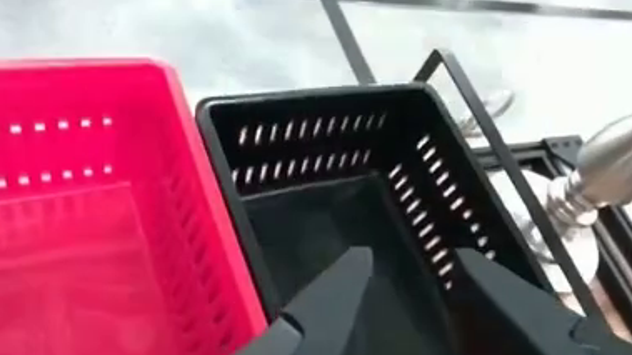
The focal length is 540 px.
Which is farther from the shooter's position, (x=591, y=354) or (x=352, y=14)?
(x=352, y=14)

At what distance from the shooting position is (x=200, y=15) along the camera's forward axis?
1.74m

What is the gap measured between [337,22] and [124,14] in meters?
0.70

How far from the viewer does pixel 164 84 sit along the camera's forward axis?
0.19m

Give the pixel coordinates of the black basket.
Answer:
[369, 219]

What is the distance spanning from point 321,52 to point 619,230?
1.41 meters

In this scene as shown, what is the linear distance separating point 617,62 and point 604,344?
275.4 centimetres

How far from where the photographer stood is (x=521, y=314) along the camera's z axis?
0.07 meters

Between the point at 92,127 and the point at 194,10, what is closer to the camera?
the point at 92,127

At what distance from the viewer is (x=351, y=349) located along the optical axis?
73mm

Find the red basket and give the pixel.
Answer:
[10, 244]

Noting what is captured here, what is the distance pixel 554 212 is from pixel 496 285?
0.40 metres

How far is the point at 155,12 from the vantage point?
168.9cm

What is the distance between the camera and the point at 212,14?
176.3 cm

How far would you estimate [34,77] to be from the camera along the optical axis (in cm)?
17.8

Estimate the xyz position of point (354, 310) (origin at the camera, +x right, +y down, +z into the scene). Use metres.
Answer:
(0.006, 0.019, 0.076)

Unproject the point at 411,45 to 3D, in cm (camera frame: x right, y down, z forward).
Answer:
(35.5, -48.4, 196.7)

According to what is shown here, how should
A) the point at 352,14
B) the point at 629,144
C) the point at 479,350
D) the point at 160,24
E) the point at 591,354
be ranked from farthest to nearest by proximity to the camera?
the point at 352,14 → the point at 160,24 → the point at 629,144 → the point at 479,350 → the point at 591,354

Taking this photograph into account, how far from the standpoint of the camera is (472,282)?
8.9cm
